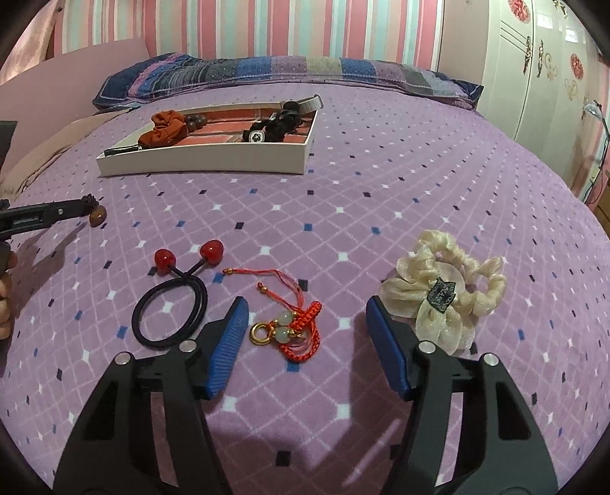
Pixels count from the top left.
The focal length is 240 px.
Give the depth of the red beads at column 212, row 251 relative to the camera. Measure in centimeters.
about 14.3 cm
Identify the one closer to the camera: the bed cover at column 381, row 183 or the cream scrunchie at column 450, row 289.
the cream scrunchie
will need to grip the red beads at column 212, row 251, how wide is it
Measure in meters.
about 0.016 m
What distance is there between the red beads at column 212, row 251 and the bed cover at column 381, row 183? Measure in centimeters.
about 18.3 cm
